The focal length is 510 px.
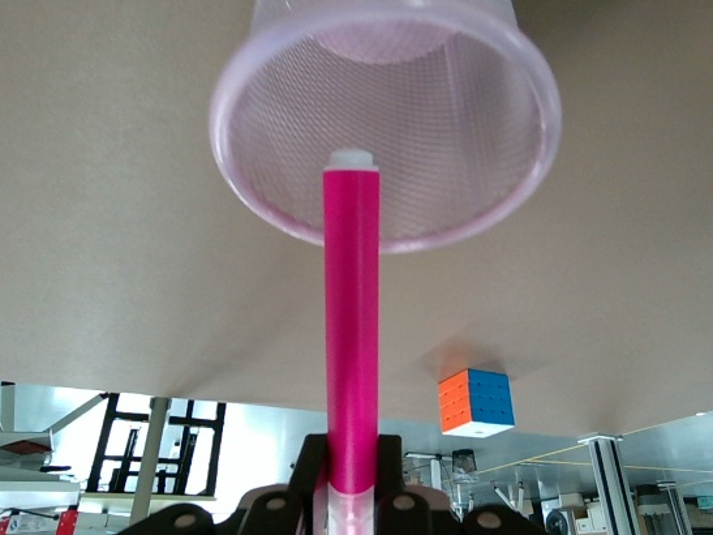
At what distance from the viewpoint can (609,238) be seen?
1.075ft

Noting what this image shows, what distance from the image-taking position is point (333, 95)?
6.81 inches

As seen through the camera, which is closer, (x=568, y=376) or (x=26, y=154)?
(x=26, y=154)

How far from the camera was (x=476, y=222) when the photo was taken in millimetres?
148

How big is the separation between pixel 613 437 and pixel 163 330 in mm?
796

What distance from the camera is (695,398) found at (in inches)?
26.85

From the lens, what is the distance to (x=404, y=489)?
0.124 metres

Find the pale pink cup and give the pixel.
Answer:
(392, 46)

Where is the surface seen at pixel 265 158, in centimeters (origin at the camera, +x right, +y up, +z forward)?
(-2.5, 3.0, 14.3)

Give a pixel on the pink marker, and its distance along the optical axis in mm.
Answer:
(351, 308), 123 mm

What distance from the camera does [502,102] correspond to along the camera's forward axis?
5.87 inches

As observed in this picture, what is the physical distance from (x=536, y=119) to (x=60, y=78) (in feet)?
0.648

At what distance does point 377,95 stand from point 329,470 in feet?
0.408

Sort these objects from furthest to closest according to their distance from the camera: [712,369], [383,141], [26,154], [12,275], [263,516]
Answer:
1. [712,369]
2. [12,275]
3. [26,154]
4. [383,141]
5. [263,516]

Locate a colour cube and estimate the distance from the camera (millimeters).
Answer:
(473, 402), 541 millimeters

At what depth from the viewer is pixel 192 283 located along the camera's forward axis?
14.77 inches

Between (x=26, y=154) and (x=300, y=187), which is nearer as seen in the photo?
(x=300, y=187)

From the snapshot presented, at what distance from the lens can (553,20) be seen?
7.66 inches

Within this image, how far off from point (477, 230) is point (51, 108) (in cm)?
20.2

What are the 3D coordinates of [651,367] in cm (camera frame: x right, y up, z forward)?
(33.9, -11.5, 55.9)
